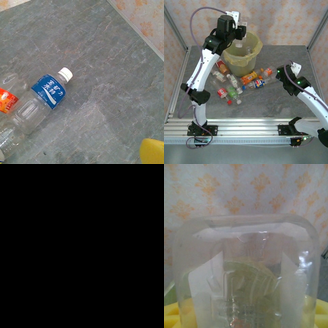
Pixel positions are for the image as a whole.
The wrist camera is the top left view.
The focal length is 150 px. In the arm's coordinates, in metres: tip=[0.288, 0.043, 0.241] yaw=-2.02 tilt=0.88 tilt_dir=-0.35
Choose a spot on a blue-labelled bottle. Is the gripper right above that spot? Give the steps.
Blue-labelled bottle: pixel (45, 98)
Going straight down, the gripper lands at: (78, 153)
Offset right in the image ≈ -0.060 m
Offset up in the image ≈ 0.099 m
Image right, in the arm's axes = (cos(yaw), sin(yaw)) = (cos(-2.02), sin(-2.02)) = (-0.434, -0.901)
Image up, in the arm's axes = (-sin(yaw), cos(yaw)) = (0.901, -0.434)
Move = offset right × image right + offset up × image up = -0.060 × (-0.434, -0.901) + 0.099 × (0.901, -0.434) = (0.115, 0.011) m
New position = tip + move = (0.288, 0.043) + (0.115, 0.011) = (0.403, 0.054) m
Length of the move = √(0.115² + 0.011²) = 0.116 m
Lined up (within 0.02 m)? 0.116 ≥ 0.02, so no
